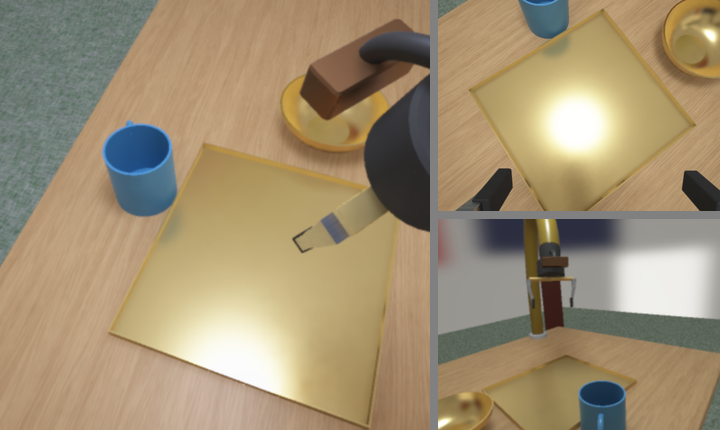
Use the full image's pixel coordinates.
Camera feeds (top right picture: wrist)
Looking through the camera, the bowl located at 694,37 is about 36 cm away.
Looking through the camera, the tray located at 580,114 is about 32 cm away.
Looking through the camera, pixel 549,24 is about 31 cm away.
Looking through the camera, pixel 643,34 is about 36 cm away.
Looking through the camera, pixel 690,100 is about 34 cm away.
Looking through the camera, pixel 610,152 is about 31 cm away.
